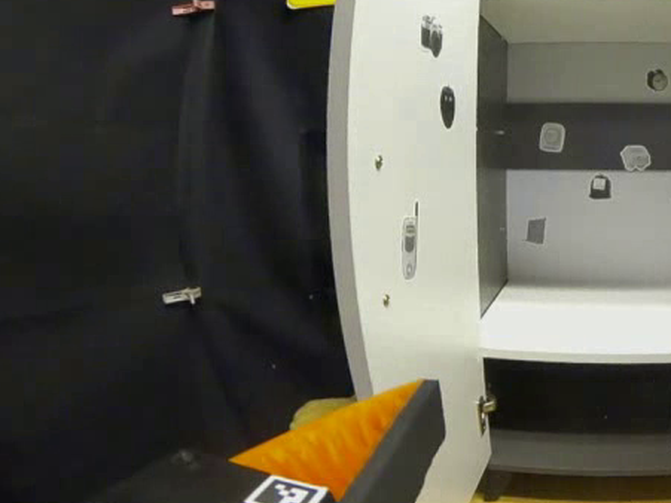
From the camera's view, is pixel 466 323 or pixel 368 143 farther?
pixel 466 323

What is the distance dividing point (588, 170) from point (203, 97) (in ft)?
2.733

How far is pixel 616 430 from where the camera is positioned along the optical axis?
62.0cm

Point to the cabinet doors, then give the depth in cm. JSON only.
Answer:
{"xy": [403, 112], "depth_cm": 32.1}

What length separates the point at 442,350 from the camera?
431mm

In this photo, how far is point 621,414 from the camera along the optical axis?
654 millimetres

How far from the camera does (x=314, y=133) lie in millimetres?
976

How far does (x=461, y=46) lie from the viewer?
1.341ft

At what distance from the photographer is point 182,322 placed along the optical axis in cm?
108.0

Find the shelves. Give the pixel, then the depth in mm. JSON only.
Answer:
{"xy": [667, 320], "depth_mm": 492}

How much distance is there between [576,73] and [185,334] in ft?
3.389

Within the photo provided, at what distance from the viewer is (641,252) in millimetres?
658

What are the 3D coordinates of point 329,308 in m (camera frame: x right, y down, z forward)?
(-0.019, 0.143, 1.068)

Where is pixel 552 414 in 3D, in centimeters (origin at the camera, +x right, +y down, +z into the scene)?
(32.5, 32.4, 70.0)

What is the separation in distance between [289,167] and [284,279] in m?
0.275

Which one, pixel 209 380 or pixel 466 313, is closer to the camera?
pixel 466 313

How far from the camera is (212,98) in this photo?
40.42 inches

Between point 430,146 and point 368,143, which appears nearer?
point 368,143

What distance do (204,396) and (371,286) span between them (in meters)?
0.975
